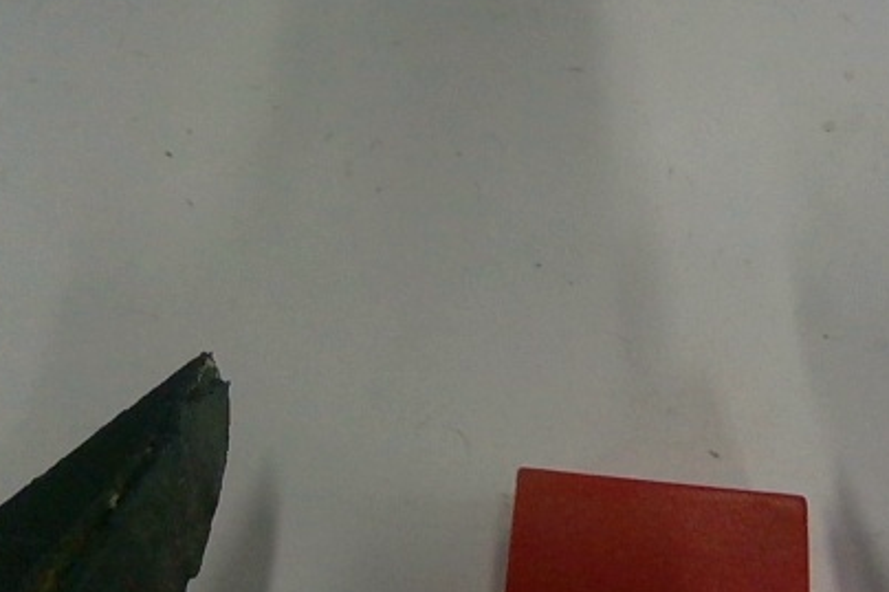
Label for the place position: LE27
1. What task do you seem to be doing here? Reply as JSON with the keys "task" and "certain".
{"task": "possibly picking up or placing a red block", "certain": false}
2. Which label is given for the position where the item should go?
The label given for the place position is LE27.
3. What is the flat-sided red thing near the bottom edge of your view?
It looks like a plain red block, only partly in view.
4. How far would the fingers have to move in a straight line to touch the spot @ <654, 582>? Roughly is fine. Don't use digits.
Two centimetres
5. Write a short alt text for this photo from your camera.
A red block and a dark, pointed gripper finger at the bottom of the view, over a pale, lightly speckled surface.
